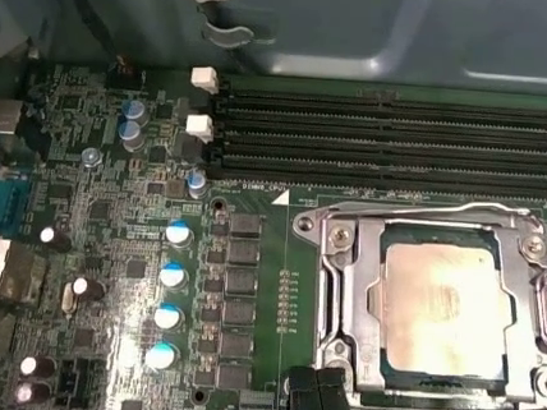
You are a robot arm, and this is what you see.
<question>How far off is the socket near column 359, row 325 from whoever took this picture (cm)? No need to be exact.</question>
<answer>It's roughly 17 centimetres from the lens.</answer>
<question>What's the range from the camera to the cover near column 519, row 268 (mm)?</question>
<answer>The cover near column 519, row 268 sits about 175 millimetres away.</answer>
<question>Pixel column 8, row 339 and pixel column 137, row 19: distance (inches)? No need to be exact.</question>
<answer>Around 5 inches, point to point.</answer>
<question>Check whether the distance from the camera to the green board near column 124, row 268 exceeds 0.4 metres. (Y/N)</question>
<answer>N</answer>
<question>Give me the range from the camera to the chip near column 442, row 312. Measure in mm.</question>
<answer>169 millimetres from the camera.</answer>
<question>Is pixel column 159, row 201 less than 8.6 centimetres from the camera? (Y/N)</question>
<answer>N</answer>
